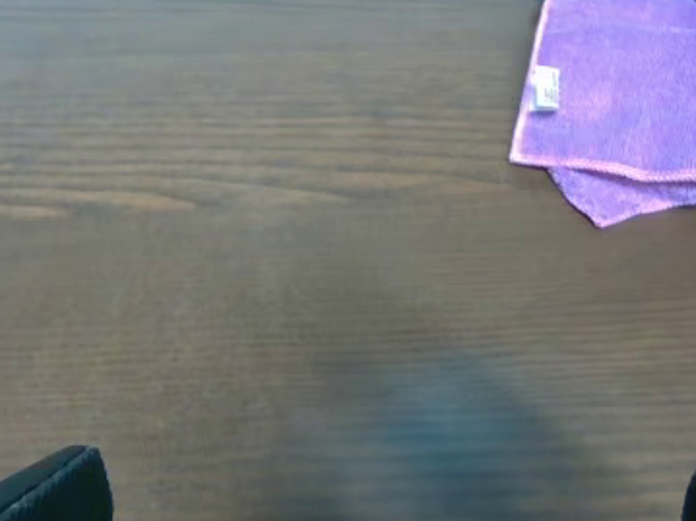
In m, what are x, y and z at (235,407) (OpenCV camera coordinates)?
(-0.042, 0.056, 0.243)

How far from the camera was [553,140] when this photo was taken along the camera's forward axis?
344 mm

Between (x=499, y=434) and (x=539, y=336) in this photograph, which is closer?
(x=499, y=434)

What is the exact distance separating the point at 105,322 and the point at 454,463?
0.15 metres

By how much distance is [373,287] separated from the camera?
281mm

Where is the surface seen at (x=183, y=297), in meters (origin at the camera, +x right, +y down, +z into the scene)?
(-0.071, 0.016, 0.279)

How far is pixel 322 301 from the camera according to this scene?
27.7 cm

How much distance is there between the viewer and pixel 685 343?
0.26m

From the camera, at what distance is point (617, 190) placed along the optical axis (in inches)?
12.54

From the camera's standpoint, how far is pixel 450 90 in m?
0.38

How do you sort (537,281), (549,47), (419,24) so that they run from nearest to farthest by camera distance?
(537,281)
(549,47)
(419,24)

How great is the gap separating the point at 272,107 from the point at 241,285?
13.3cm

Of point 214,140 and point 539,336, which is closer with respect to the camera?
point 539,336

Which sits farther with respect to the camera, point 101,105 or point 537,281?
point 101,105

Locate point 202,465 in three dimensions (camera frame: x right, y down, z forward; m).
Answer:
(-0.051, 0.073, 0.228)

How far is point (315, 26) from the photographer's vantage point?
0.43m

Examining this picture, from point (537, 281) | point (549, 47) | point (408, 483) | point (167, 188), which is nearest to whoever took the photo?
point (408, 483)

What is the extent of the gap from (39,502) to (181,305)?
199mm

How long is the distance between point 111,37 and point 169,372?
0.27 m

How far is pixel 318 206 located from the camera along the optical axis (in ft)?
1.04

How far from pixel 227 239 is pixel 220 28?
0.20 meters

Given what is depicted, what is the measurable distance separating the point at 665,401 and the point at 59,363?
0.24 m

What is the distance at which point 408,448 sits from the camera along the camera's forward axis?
231 millimetres
